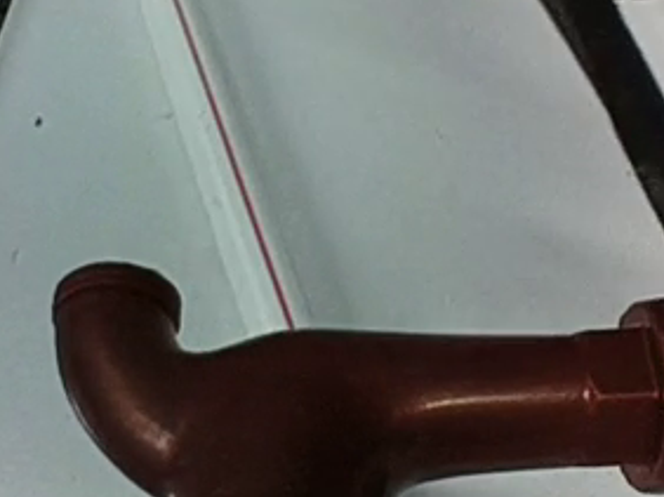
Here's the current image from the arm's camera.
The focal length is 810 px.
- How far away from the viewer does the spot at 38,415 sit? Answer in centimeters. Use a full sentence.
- The camera is separated from the spot at 38,415 by 27.0 cm.
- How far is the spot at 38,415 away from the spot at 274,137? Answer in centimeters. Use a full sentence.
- As the crow flies, the spot at 38,415 to the spot at 274,137 is 16.0 cm.
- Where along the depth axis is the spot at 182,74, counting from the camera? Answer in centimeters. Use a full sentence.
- The depth of the spot at 182,74 is 34.7 cm.
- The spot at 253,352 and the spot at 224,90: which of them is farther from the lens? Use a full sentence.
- Between the spot at 224,90 and the spot at 253,352, the one that lies farther from the camera is the spot at 224,90.
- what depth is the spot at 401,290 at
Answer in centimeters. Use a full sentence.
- The estimated depth of the spot at 401,290 from the camera is 34.5 cm.
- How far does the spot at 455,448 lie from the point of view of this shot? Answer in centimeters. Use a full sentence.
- From the viewpoint of this photo, the spot at 455,448 is 9.6 cm away.
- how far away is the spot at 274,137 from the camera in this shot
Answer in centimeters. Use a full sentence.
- The spot at 274,137 has a depth from the camera of 35.8 cm.
